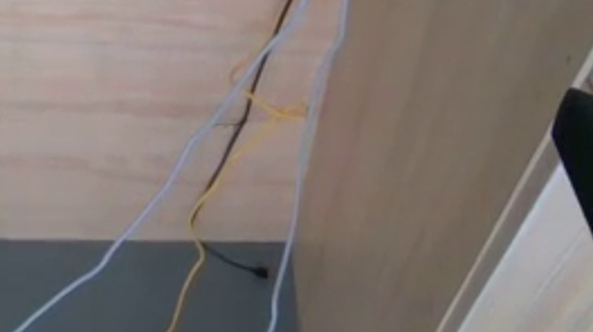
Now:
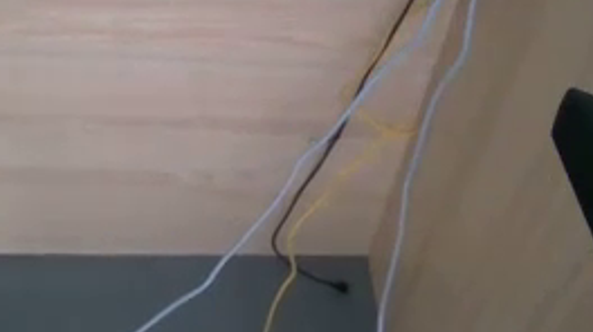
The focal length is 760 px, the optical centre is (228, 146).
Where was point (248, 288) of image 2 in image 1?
[157, 272]
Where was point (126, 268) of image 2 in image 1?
[47, 252]
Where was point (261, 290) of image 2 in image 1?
[173, 275]
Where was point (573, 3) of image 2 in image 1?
out of view
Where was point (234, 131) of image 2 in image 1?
[140, 114]
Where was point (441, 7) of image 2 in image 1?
out of view
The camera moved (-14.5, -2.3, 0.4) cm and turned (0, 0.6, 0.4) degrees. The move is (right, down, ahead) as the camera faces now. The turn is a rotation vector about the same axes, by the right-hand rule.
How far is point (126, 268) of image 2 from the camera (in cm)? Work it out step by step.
Match in image 1: (47, 252)
Lens distortion: small
Without the rotation = (47, 252) rotated by (0, -0.6, -0.4) degrees = (39, 254)
Parallax in x = 39 − 126 = -87 px
Pixels from centre = 39 − 228 = -189 px
Depth = (focal length × move right − pixels from centre × move ahead) ÷ parallax = (760 × (-14.5) − (-189) × 0.4) ÷ (-87) = (-11020 − (-75.6)) ÷ (-87) = -10944.4 ÷ (-87) = 125.8 cm
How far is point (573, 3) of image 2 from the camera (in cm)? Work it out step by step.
Match in image 1: out of view, so can't triangulate
Depth by eye ≈ 67.8 cm
